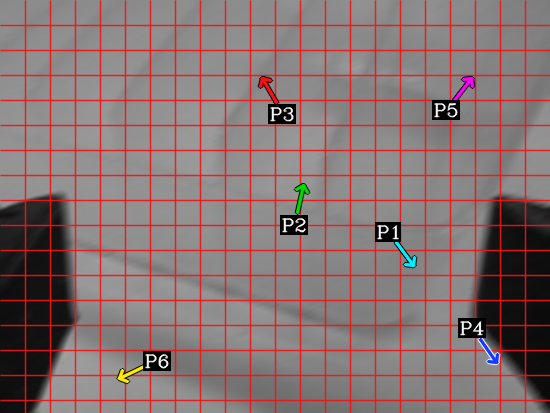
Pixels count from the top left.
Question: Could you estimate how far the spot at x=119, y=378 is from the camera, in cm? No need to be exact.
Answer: about 16 centimeters

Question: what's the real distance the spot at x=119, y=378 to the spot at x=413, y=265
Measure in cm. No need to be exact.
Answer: about 9 centimeters

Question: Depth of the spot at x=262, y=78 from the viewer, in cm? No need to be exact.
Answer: about 16 centimeters

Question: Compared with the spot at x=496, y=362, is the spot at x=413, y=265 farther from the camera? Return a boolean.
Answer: false

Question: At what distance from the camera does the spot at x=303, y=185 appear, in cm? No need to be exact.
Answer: about 22 centimeters

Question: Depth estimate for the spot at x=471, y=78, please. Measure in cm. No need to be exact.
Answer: about 24 centimeters

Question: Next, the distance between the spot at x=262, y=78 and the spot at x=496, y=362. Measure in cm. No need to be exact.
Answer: about 10 centimeters

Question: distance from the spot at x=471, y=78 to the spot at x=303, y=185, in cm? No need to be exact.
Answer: about 8 centimeters

